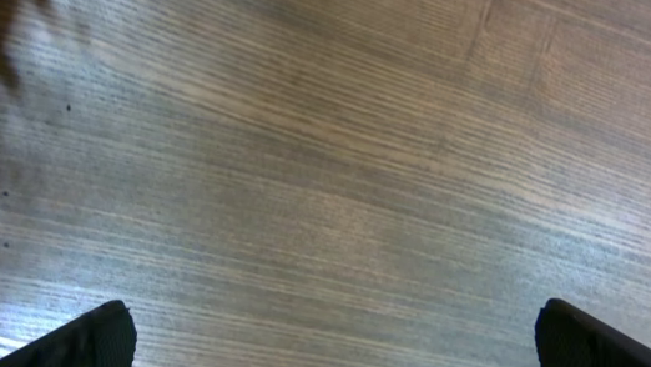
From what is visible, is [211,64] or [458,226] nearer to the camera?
[211,64]

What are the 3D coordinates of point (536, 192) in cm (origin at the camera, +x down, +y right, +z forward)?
(0.5, 11.0, 20.7)

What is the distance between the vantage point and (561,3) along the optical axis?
0.199 meters

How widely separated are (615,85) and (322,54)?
0.513 feet

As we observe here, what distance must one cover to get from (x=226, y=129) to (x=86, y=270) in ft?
0.290

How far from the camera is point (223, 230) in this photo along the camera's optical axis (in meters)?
0.189

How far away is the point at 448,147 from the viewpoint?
0.199m

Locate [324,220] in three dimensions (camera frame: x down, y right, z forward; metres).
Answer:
(0.018, 0.000, 0.194)

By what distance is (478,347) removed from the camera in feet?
0.695

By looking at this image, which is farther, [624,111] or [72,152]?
[624,111]

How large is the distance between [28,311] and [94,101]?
9.7 cm

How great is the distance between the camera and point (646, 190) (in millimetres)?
216

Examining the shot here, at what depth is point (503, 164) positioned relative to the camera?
203mm

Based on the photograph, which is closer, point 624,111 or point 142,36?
point 142,36

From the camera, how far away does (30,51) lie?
0.171 m

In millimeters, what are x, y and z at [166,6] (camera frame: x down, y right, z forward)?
(-77, -69, 176)

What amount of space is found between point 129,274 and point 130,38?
0.342ft

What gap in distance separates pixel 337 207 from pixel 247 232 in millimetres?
44

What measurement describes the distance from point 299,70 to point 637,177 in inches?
7.53

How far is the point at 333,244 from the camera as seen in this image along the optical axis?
0.196m

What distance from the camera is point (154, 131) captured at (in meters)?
0.181
